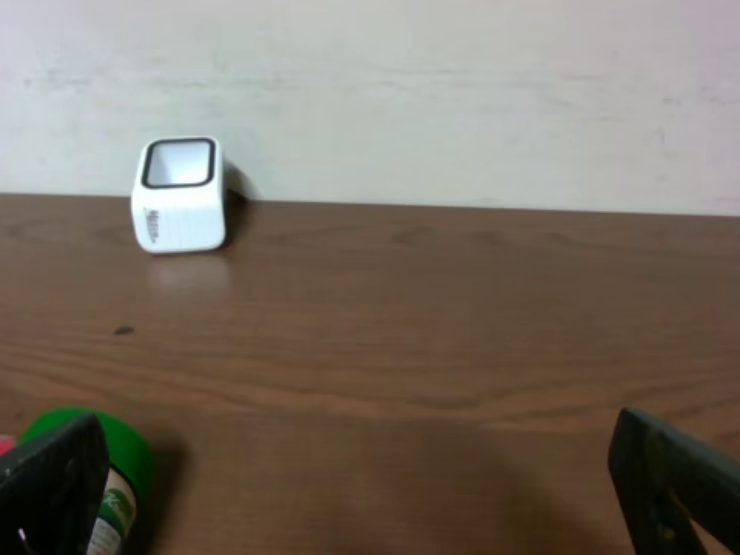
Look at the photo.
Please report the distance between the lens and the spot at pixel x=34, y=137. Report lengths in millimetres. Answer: Its depth is about 599 mm.
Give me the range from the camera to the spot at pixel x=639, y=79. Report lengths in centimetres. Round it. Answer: Approximately 52 cm.
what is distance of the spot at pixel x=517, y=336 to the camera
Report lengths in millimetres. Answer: About 392 mm from the camera.
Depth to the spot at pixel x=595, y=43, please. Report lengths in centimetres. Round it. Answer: Roughly 51 cm.
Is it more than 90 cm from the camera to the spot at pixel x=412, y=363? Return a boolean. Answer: False
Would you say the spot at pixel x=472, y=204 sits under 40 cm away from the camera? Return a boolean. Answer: False
